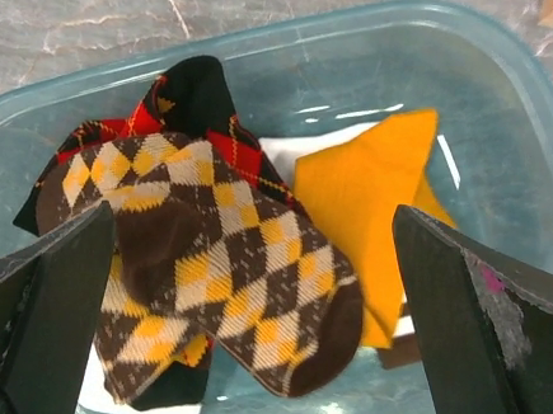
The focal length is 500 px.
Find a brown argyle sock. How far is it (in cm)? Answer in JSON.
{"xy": [218, 255], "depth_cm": 22.4}
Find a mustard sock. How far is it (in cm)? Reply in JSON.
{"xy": [354, 184], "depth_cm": 30.4}
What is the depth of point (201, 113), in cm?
27.8
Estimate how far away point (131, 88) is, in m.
0.291
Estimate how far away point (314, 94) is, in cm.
33.4
